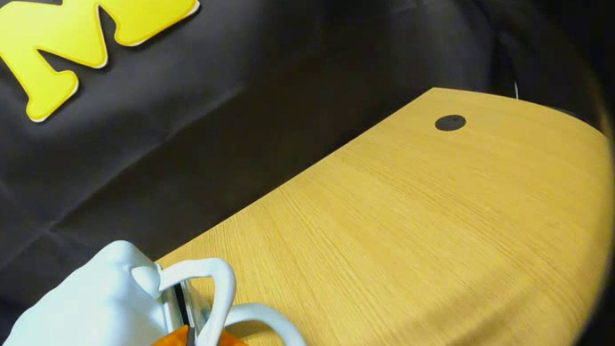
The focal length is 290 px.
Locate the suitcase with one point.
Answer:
(73, 345)

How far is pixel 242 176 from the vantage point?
1.468 feet

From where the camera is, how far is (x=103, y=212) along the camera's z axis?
369 millimetres

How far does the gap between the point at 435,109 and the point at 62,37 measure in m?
0.661

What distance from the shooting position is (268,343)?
0.221m

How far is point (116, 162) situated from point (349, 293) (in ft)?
1.244

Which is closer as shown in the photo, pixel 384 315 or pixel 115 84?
pixel 384 315

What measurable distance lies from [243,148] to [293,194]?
113mm

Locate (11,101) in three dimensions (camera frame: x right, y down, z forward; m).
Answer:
(-0.451, -0.167, 0.262)

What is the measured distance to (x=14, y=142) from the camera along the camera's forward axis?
27.9 centimetres

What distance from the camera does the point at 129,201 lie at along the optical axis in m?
0.383

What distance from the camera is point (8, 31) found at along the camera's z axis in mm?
222

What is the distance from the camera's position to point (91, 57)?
0.305 metres

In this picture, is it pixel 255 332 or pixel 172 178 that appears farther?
pixel 172 178

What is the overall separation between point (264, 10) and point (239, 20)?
47 millimetres

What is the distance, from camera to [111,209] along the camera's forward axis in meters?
0.374

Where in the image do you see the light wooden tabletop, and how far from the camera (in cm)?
[419, 243], 27.2 cm

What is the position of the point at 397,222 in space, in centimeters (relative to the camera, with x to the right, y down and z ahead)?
(10.6, 5.8, 31.2)

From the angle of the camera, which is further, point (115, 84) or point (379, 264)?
point (115, 84)
